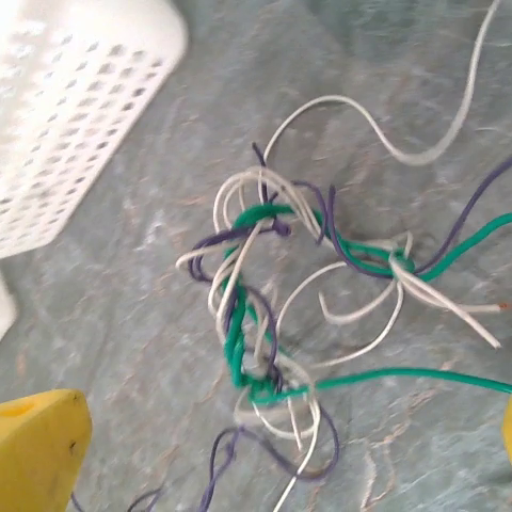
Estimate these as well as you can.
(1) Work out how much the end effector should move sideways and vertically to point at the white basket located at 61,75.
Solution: left 9.9cm and up 6.4cm
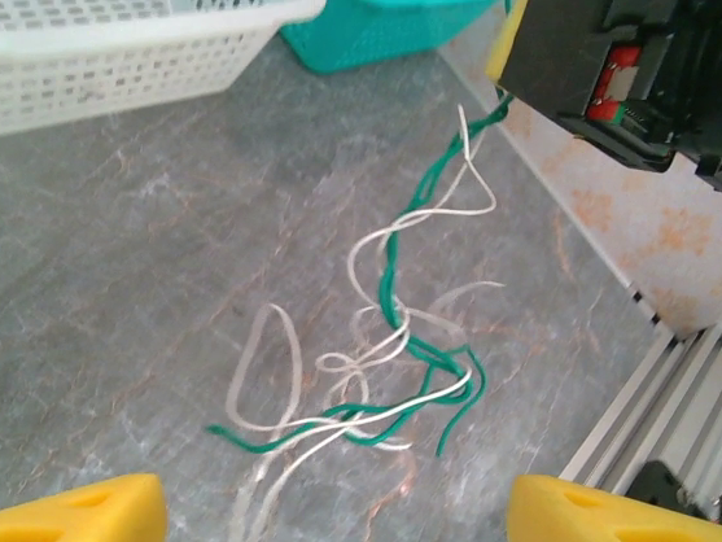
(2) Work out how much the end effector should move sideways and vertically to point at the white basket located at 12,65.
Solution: left 15.0cm and up 7.2cm
